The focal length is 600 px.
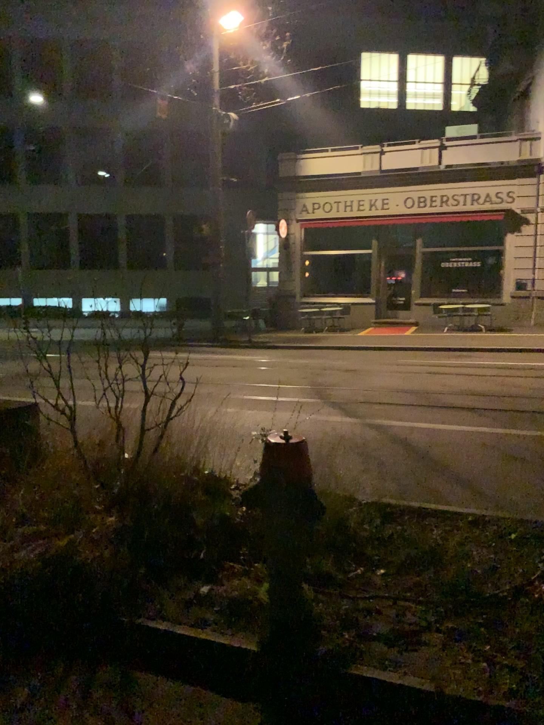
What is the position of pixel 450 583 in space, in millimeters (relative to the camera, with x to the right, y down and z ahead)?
(801, 1020, 2693)

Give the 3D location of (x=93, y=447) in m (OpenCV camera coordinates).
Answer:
(-1.11, 0.58, 3.80)

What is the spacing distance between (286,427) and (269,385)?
0.28 m

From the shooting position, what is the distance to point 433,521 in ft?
10.7

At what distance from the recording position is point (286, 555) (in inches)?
96.2

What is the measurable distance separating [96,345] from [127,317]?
12.5 inches

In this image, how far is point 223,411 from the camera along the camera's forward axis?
3.68m

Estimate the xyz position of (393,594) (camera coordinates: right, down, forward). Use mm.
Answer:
(536, 1046, 2631)

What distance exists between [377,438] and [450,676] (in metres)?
1.52

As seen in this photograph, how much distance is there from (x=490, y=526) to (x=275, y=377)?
1.43 metres

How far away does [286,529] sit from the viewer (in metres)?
2.40

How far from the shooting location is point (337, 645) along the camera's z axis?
2320 millimetres

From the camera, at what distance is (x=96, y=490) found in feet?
11.3

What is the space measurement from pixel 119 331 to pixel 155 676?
1.85 metres

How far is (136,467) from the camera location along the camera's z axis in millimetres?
3537

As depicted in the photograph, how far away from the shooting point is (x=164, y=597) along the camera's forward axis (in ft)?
8.87

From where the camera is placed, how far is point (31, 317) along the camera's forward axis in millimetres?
3275
